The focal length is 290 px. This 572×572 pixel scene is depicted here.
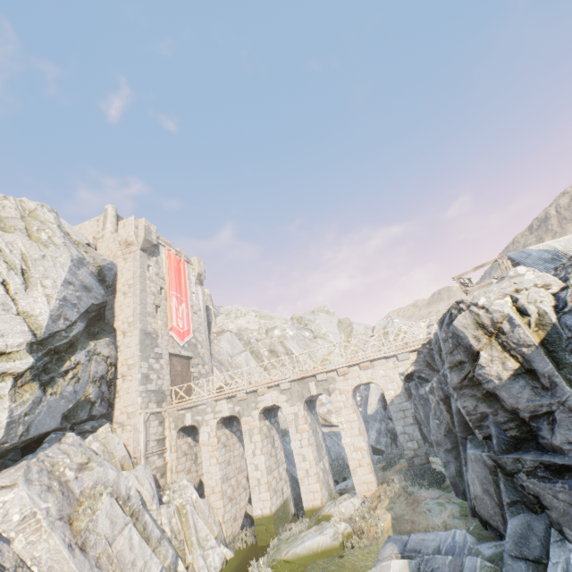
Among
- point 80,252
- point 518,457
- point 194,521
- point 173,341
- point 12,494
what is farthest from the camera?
point 173,341

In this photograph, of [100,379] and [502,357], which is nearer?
[502,357]

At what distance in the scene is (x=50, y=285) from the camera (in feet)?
47.3

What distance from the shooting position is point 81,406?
50.7 feet

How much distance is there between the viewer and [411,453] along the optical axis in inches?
593

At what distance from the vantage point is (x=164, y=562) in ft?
40.8

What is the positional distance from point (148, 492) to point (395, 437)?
66.4ft

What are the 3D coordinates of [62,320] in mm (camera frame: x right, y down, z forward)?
(-11216, 1724, 14328)

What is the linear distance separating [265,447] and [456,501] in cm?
1042

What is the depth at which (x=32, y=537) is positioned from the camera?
9.76 m

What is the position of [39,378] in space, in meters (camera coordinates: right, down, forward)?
(-11.12, 4.18, 12.92)

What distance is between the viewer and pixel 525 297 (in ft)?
25.8

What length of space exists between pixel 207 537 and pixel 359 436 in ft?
31.1

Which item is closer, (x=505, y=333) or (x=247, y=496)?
(x=505, y=333)

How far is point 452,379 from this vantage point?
10.2 meters

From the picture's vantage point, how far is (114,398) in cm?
1859

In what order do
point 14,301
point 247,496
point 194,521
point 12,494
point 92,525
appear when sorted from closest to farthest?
point 12,494
point 92,525
point 14,301
point 194,521
point 247,496

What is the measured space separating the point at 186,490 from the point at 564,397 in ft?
60.6

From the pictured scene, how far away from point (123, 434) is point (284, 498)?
10.8 meters

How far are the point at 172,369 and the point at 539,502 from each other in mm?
21319

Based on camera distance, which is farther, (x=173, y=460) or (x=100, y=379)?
(x=173, y=460)

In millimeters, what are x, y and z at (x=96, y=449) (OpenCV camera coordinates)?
(-9945, 8581, 15047)

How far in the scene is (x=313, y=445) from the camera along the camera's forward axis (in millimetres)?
17078
